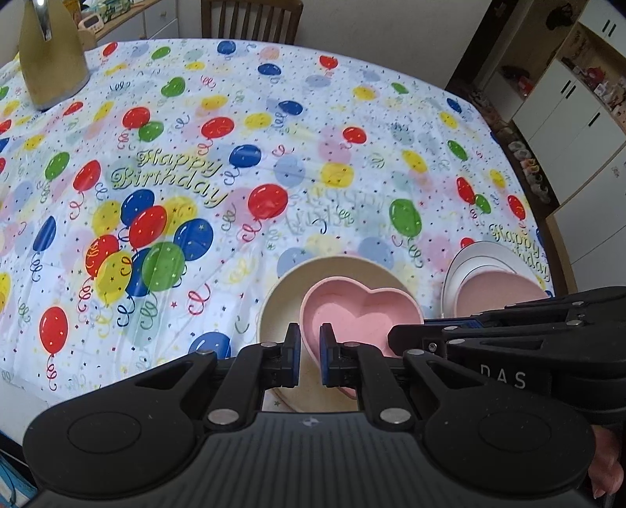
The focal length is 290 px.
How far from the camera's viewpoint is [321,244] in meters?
0.301

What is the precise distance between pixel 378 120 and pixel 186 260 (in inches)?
14.22

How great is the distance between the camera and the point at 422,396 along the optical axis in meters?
0.071

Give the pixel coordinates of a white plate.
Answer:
(481, 254)

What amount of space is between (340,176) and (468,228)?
0.189 metres

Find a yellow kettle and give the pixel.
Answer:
(51, 54)

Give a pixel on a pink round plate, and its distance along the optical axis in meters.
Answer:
(500,293), 0.286 meters

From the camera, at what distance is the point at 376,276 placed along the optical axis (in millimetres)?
189

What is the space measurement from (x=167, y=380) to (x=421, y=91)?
2.140 ft

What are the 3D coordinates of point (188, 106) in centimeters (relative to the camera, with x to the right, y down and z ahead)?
(-17.7, -22.6, 36.1)

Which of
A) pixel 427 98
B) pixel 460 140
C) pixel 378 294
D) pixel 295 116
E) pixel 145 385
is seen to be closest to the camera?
pixel 145 385

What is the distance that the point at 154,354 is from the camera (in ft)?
0.725

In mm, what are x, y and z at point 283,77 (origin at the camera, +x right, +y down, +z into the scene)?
(-46, -319, 437)

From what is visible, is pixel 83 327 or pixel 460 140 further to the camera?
pixel 460 140

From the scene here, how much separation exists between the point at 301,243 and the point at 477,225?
257mm

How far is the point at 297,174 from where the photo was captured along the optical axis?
1.102 feet

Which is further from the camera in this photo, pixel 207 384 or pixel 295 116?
pixel 295 116

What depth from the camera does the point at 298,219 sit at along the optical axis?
31.1 cm

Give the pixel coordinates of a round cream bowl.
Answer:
[282,301]

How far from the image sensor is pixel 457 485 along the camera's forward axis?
3.6 cm

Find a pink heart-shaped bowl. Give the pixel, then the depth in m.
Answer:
[344,312], 0.165 m

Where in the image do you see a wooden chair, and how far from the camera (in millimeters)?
(250, 19), 868 millimeters

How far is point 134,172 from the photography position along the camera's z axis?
0.976 ft
